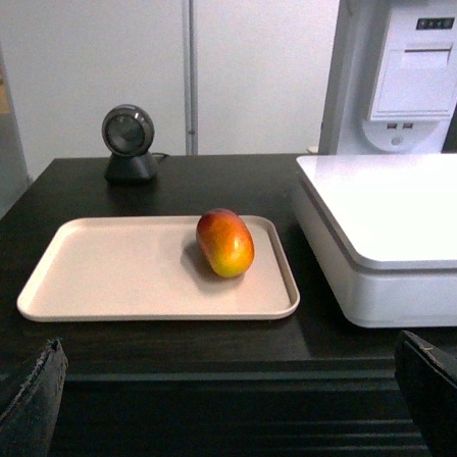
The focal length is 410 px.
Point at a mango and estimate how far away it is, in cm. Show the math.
Position in the image: (224, 244)
Edge pixels: (203, 255), (249, 231)
Size in pixels = sqrt((249 - 203)^2 + (255 - 231)^2) = 52 px
Actual size ≈ 6.1 cm
Distance = focal length * actual size / size in pixels = 410 * 6.1 / 52 = 48.1 cm
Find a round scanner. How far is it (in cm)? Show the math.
Position in the image: (129, 143)
Edge pixels: (127, 104), (131, 182)
Size in pixels = sqrt((131 - 127)^2 + (182 - 104)^2) = 78 px
Actual size ≈ 13.6 cm
Distance = focal length * actual size / size in pixels = 410 * 13.6 / 78 = 71.5 cm
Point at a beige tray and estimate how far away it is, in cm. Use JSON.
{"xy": [111, 276], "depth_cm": 49.4}
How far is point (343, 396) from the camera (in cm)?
38.8
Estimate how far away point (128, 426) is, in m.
0.41
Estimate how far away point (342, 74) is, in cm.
62.6
